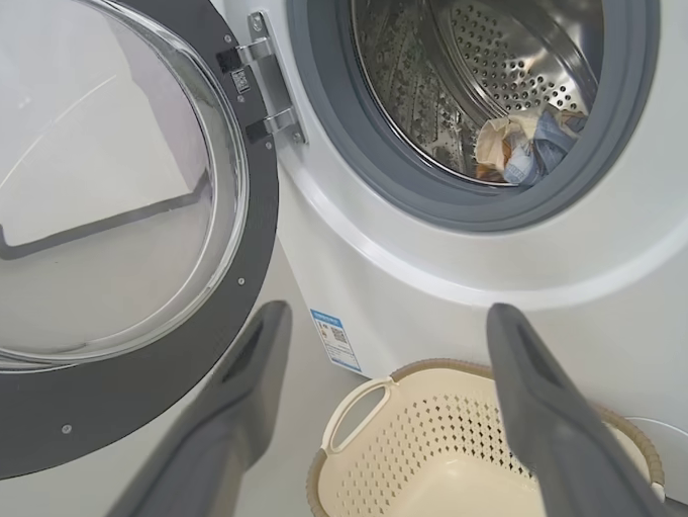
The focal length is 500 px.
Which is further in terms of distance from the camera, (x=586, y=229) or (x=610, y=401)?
(x=610, y=401)

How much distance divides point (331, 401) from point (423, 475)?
0.212 m

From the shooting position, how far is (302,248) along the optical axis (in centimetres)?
68.6

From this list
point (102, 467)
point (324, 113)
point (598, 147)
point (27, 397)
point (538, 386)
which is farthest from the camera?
point (102, 467)

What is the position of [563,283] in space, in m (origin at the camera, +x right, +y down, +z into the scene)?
(0.199, 0.023, 0.444)

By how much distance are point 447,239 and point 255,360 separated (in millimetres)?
449

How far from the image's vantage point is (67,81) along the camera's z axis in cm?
44.7

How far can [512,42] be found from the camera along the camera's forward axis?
2.435 feet

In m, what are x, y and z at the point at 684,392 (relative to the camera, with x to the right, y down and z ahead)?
(0.287, 0.113, 0.399)

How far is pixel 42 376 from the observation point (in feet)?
1.385

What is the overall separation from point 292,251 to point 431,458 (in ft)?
1.100

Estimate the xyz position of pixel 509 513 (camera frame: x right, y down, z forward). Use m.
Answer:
(0.188, 0.291, 0.548)

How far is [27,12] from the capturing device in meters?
0.413

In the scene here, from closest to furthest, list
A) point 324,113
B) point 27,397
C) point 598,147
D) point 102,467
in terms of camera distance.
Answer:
1. point 598,147
2. point 27,397
3. point 324,113
4. point 102,467

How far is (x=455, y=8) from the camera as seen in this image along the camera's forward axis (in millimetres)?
778

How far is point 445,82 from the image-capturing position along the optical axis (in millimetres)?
821

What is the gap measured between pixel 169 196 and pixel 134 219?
0.133ft

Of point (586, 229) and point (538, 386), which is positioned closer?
point (538, 386)

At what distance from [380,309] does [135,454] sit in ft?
1.552

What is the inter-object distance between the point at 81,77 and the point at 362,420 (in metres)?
0.464

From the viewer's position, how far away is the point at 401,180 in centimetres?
53.9

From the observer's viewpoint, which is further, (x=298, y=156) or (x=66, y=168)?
(x=298, y=156)

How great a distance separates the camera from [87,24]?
0.443 meters
